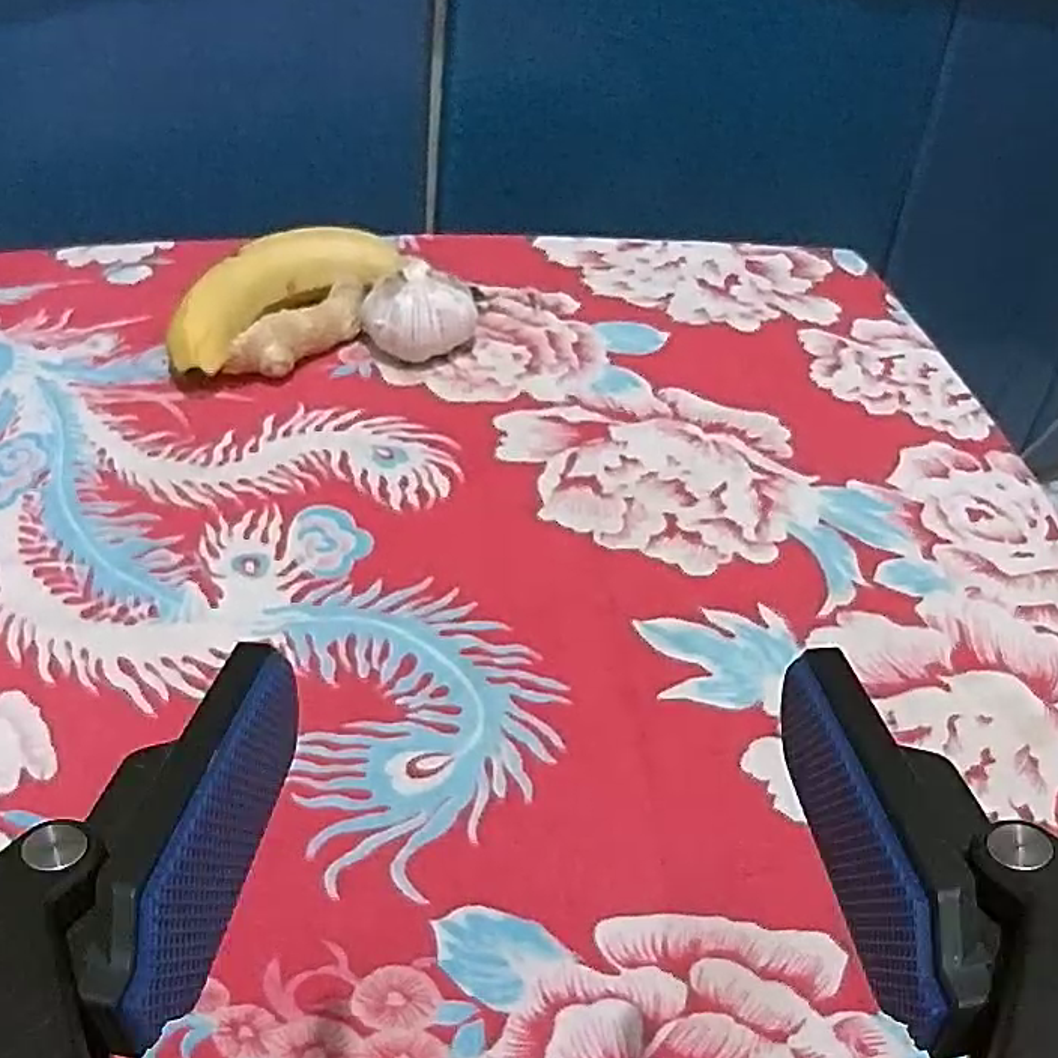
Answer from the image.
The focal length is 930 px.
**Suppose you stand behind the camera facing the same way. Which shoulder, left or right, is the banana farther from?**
Right.

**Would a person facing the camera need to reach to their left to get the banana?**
No.

